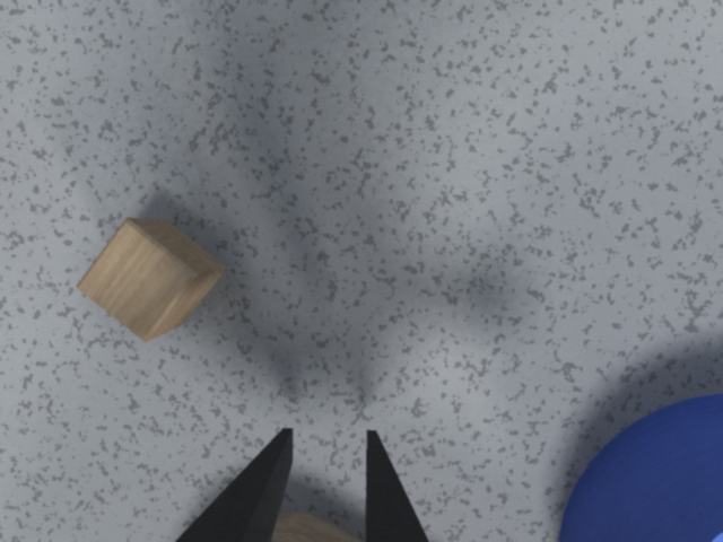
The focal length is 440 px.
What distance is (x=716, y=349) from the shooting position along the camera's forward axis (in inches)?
5.79

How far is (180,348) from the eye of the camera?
155mm

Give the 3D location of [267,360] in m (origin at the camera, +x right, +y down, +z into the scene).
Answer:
(-0.033, 0.031, 0.154)

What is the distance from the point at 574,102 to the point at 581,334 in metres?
0.077

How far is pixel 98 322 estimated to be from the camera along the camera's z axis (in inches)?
6.10

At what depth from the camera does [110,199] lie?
15.1 cm

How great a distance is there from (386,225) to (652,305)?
93 mm

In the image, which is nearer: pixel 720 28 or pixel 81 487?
pixel 720 28

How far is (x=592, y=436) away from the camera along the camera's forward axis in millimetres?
151

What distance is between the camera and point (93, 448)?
0.159 meters

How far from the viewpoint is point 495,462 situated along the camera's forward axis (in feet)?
0.504

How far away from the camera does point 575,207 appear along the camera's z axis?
0.475 ft

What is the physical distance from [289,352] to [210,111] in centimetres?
8.6

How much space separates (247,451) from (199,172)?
99mm

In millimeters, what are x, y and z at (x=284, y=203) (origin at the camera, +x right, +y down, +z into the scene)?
(-26, -23, 149)

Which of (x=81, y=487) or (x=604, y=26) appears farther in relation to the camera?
(x=81, y=487)
